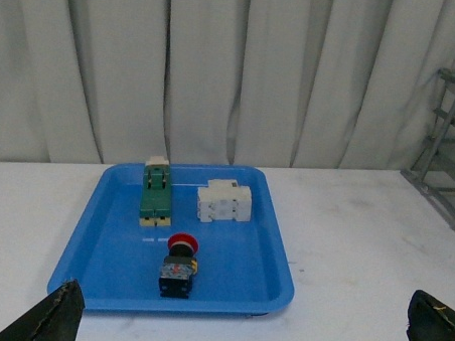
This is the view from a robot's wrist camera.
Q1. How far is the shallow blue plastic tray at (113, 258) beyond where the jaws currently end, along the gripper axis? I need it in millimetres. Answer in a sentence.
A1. To be level with the shallow blue plastic tray at (113, 258), the gripper must still advance 337 mm.

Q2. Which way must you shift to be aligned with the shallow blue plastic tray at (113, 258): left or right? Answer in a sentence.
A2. Horizontally, the shallow blue plastic tray at (113, 258) is offset from the gripper to the left.

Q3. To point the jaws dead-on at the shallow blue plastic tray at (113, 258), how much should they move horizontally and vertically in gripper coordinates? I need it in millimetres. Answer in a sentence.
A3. In the gripper's frame, pointing the fingers straight at the shallow blue plastic tray at (113, 258) calls for a shift of 123 mm left and 253 mm down.

